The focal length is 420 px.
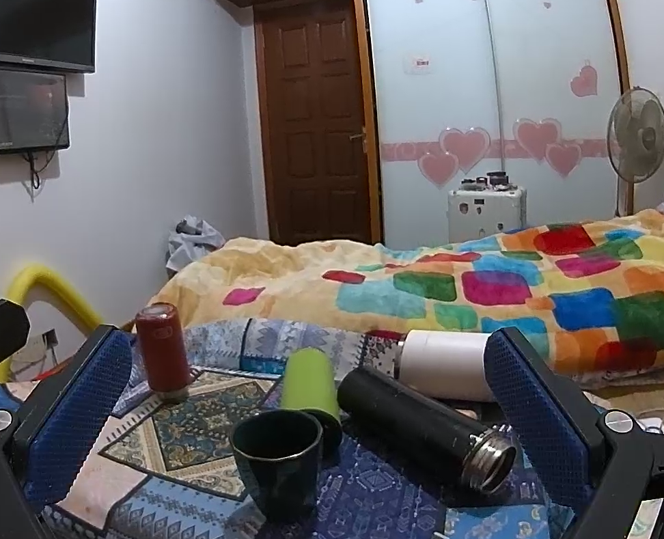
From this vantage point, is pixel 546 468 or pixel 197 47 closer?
pixel 546 468

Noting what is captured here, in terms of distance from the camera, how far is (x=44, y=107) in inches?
45.71

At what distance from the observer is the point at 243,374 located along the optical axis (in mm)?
610

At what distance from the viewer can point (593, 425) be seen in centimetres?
7.7

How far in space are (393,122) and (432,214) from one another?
0.56m

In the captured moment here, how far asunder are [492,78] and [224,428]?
220.6 centimetres

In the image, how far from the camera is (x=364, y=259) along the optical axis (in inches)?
50.24

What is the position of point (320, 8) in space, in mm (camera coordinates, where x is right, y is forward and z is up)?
(-66, 2658, 1886)

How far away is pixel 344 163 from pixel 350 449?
268.2 centimetres

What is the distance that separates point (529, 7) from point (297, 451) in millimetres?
2439

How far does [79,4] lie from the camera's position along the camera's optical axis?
3.981 ft

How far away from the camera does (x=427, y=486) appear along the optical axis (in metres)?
0.36

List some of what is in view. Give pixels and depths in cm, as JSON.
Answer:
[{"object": "black flask", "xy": [427, 428], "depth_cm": 36.6}, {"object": "fan", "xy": [637, 134], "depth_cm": 143.8}, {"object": "white bottle", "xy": [443, 360], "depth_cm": 47.2}]

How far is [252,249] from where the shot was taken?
45.38 inches

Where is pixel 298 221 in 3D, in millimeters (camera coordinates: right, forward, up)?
(-253, 3154, 357)

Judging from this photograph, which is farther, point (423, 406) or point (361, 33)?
point (361, 33)

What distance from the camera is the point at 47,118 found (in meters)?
1.19
